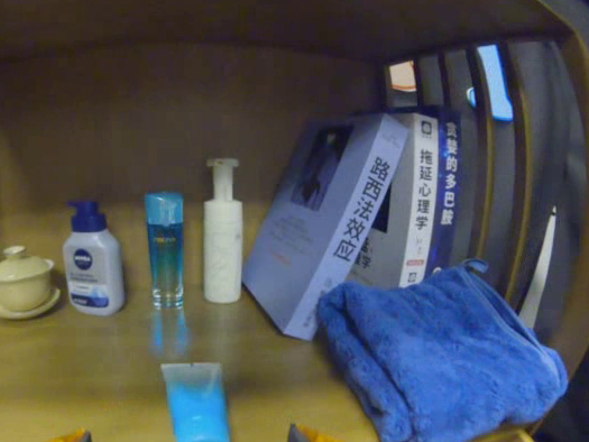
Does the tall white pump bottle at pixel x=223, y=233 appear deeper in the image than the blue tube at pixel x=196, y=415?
Yes.
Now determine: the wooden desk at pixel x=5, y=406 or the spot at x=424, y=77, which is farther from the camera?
The spot at x=424, y=77.
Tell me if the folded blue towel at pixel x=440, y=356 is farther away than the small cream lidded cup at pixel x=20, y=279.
No.
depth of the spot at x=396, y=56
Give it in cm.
45.1 centimeters.
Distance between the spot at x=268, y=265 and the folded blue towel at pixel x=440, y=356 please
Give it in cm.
23.7 centimeters.
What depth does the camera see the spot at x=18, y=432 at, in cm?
14.8 centimeters.
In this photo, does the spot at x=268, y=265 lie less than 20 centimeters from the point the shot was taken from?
No.
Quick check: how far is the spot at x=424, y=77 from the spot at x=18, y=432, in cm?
56.9 centimeters.
